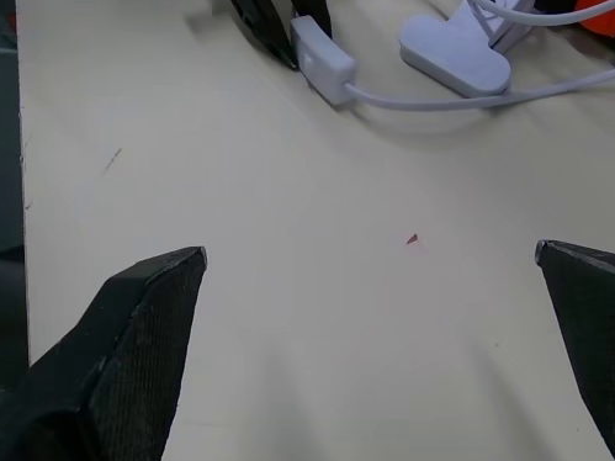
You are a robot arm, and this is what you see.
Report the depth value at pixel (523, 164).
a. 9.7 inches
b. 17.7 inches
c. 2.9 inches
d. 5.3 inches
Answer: a
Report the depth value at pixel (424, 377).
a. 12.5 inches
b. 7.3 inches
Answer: b
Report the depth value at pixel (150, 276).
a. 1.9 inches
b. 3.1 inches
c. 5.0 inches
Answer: b
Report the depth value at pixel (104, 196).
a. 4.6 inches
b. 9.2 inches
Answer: b
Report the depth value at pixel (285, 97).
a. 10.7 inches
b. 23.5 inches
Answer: a
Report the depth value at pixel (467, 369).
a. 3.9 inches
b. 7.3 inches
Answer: b
